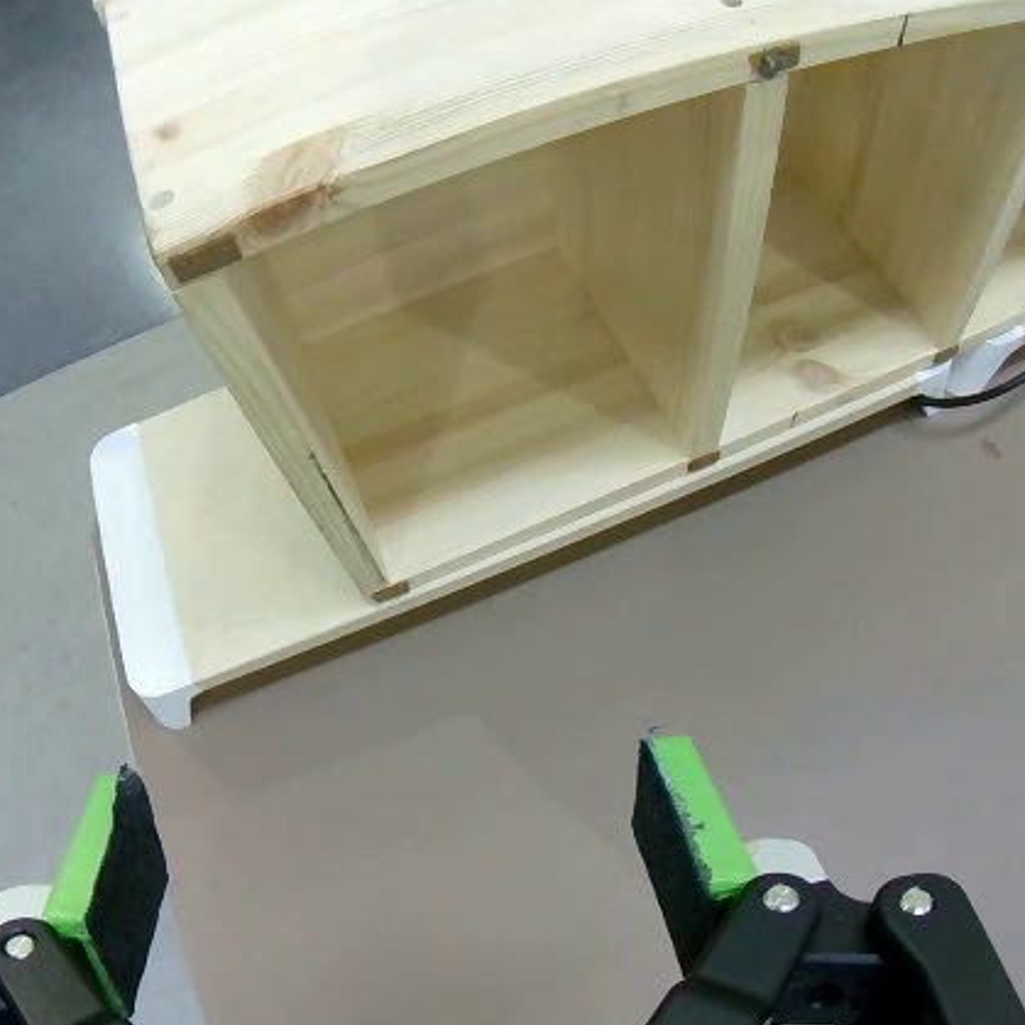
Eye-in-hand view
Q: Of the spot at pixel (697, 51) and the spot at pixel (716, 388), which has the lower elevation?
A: spot at pixel (716, 388)
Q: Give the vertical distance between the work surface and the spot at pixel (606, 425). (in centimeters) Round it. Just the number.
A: 7
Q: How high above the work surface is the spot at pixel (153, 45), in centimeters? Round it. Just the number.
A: 34
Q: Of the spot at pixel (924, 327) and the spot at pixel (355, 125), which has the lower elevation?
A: spot at pixel (924, 327)
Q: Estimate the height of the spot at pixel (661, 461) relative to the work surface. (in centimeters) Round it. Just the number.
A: 7
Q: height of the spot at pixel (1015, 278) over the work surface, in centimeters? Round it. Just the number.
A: 7
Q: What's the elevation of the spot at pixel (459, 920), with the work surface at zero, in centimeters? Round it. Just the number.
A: 0
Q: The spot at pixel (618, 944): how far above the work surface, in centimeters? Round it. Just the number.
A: 0
